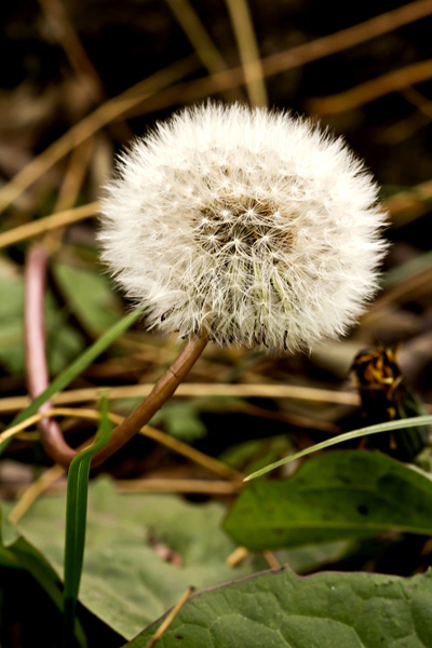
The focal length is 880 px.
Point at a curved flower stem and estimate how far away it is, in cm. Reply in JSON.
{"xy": [39, 352], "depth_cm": 16.2}
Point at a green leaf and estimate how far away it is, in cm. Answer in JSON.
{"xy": [79, 520], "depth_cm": 11.8}
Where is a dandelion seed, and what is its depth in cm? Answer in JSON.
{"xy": [244, 229], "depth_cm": 12.5}
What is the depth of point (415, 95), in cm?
24.2
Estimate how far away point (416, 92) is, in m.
0.242
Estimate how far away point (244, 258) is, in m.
0.123
